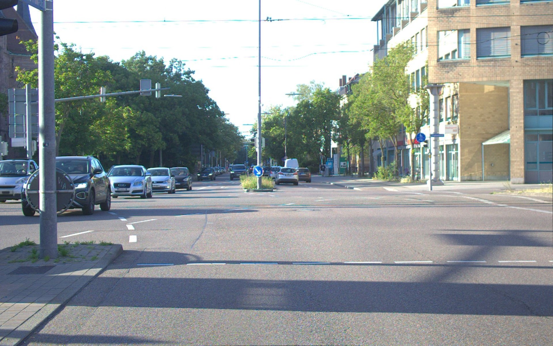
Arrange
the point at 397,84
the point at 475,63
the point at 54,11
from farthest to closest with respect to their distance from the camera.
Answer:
the point at 397,84 → the point at 475,63 → the point at 54,11

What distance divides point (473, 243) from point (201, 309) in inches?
302

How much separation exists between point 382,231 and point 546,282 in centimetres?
687

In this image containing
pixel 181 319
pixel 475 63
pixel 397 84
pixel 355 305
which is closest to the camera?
pixel 181 319

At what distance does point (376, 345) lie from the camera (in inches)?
309

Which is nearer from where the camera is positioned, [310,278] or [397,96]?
[310,278]

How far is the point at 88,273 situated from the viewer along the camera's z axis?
12.5 metres

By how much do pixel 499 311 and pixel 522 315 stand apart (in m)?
0.31

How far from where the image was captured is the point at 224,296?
10.5 meters

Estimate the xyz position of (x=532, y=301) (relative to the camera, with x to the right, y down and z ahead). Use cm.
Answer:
(268, 136, 1025)

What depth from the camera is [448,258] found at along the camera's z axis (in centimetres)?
1398

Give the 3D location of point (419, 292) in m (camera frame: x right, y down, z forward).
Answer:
(1.59, 1.34, 10.83)

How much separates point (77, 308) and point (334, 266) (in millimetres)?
4440

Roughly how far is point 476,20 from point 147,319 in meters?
59.6

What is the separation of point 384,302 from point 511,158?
68.5 metres

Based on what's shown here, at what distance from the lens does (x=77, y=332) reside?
8500 mm

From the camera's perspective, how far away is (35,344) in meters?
8.00

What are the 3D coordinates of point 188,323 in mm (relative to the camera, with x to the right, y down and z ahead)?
(-777, 1379, 8929)

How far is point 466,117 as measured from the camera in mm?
76690

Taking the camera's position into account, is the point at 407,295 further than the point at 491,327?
Yes

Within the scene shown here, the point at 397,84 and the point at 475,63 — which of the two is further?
the point at 397,84

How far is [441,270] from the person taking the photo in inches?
499

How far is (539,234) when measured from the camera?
17859 mm
